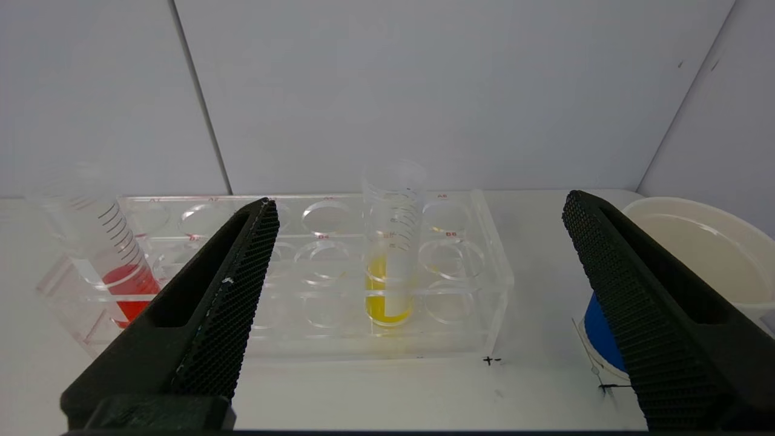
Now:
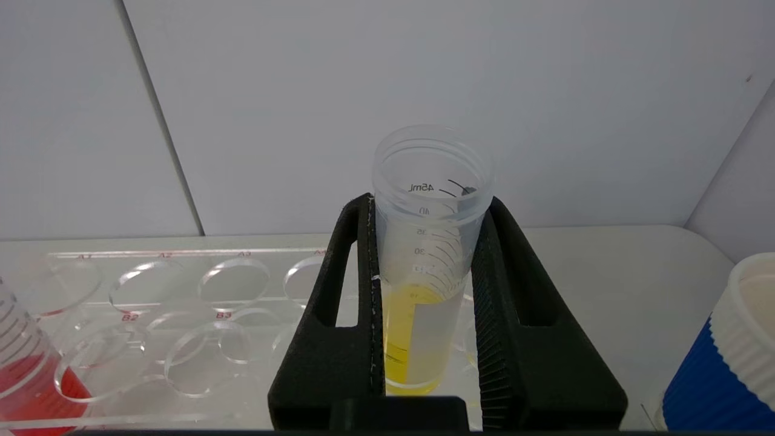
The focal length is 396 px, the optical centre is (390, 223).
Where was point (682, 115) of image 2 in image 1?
[629, 94]
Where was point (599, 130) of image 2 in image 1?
[560, 105]
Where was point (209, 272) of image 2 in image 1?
hidden
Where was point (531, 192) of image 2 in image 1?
[507, 156]
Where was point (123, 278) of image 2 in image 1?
[184, 216]
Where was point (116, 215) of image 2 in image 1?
[176, 167]
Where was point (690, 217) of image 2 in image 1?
[641, 181]
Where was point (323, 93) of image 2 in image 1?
[339, 73]
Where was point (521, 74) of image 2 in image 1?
[494, 59]
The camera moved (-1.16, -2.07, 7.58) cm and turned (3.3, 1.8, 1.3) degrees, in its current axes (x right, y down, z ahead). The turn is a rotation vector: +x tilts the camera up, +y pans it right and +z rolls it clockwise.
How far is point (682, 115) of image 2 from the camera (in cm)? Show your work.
Match in image 1: (629, 94)
Lens distortion: small
Without the rotation = (629, 94) rotated by (-3.3, -1.8, -1.3) degrees = (606, 116)
Disparity in x = 606 - 682 = -76 px
Pixels from centre = 606 - 390 = 216 px
Depth = (focal length * move right - pixels from centre * move ahead) / disparity = (396 * (-1.16) - 216 * 7.58) / (-76) = (-459.36 - 1637.28) / (-76) = -2096.64 / (-76) = 27.6 cm
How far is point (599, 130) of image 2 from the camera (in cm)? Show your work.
Match in image 1: (560, 105)
Lens distortion: small
Without the rotation = (560, 105) rotated by (-3.3, -1.8, -1.3) degrees = (541, 127)
Disparity in x = 541 - 599 = -58 px
Pixels from centre = 541 - 390 = 151 px
Depth = (focal length * move right - pixels from centre * move ahead) / disparity = (396 * (-1.16) - 151 * 7.58) / (-58) = (-459.36 - 1144.58) / (-58) = -1603.94 / (-58) = 27.7 cm
